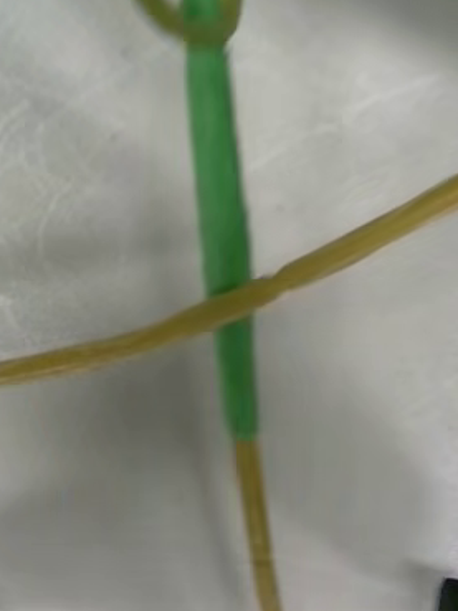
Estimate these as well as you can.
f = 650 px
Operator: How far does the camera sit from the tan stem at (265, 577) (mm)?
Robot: 116 mm.
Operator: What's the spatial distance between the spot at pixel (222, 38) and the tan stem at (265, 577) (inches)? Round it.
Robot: 4 in.
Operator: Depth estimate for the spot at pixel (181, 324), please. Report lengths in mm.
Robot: 97 mm.
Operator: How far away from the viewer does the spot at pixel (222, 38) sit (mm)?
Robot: 82 mm.
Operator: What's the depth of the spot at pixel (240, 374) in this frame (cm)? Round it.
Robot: 10 cm.
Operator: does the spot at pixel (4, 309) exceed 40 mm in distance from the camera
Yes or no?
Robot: Yes.
